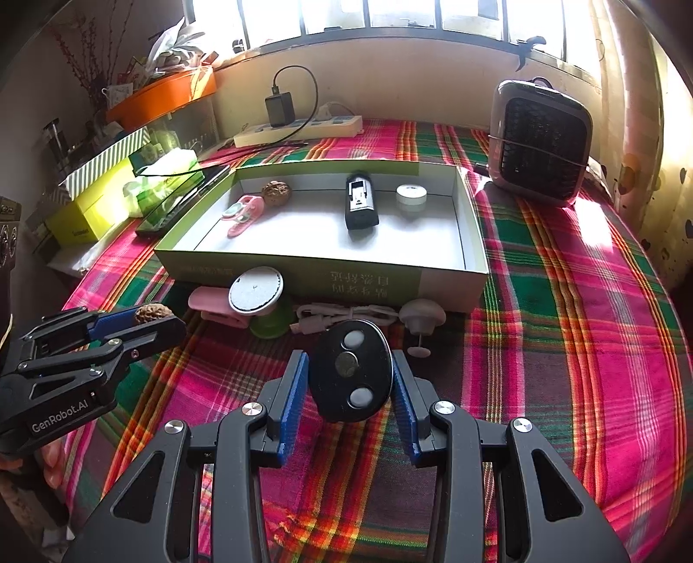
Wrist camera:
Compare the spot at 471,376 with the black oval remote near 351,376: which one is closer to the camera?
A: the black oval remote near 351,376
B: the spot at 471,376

A: the black oval remote near 351,376

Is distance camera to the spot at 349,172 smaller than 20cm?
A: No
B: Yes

A: No

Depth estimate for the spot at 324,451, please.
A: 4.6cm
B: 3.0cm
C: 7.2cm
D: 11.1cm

D: 11.1cm

